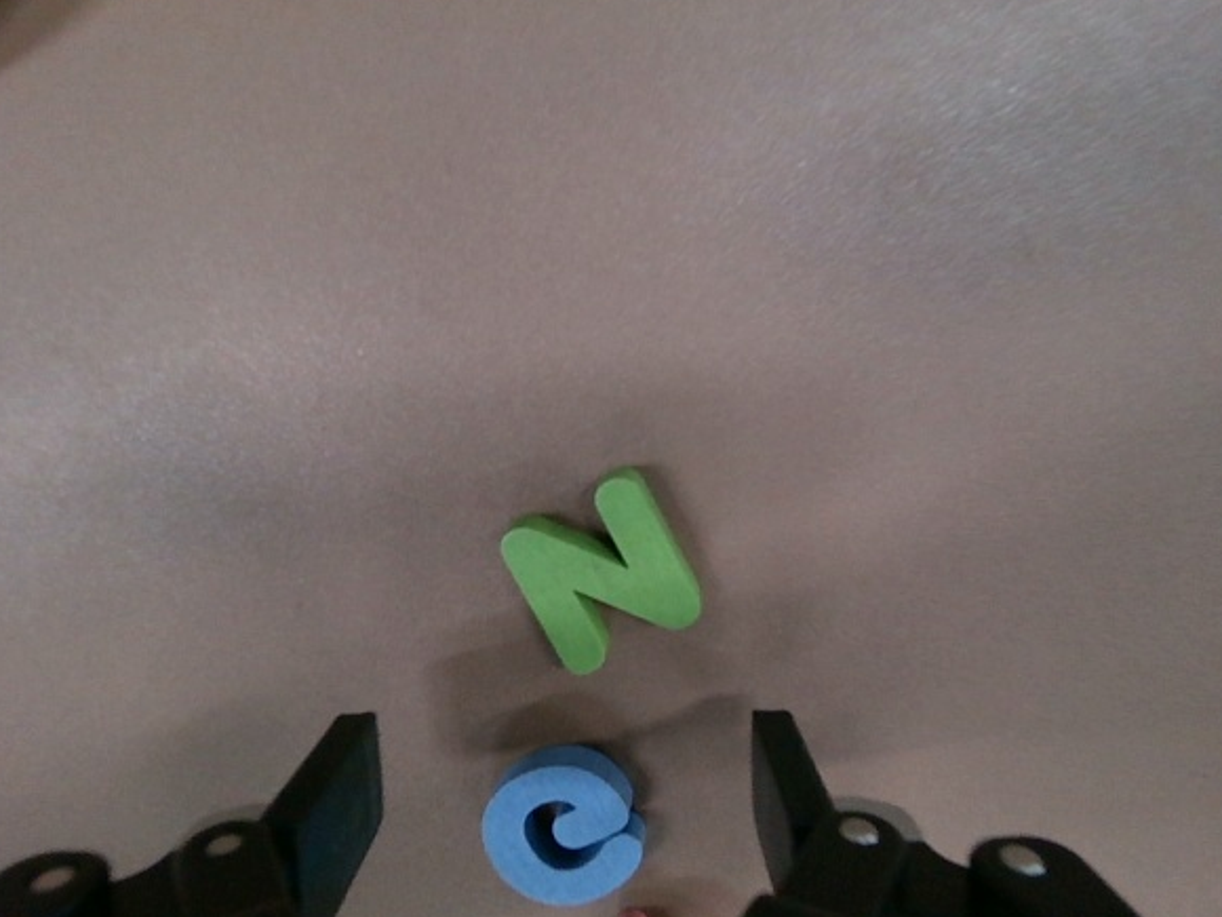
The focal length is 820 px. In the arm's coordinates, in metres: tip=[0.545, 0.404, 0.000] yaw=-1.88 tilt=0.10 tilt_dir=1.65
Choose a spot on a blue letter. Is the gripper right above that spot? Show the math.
Blue letter: pixel (555, 825)
Spot straight below the gripper: (566, 732)
Error right in the image: about -0.003 m
Error up in the image: about -0.018 m
Image right, in the arm's axes = (cos(yaw), sin(yaw)) = (cos(-1.88), sin(-1.88)) = (-0.304, -0.953)
Image up, in the arm's axes = (-sin(yaw), cos(yaw)) = (0.953, -0.304)
Move = error right * image right + error up * image up = -0.003 * (-0.304, -0.953) + (-0.018) * (0.953, -0.304) = (-0.016, 0.008) m
Goal = tip + move = (0.545, 0.404) + (-0.016, 0.008) = (0.529, 0.412) m
Length of the move = sqrt((-0.016)^2 + 0.008^2) = 0.018 m
Lined up (within 0.02 m)? 0.018 < 0.02, so yes
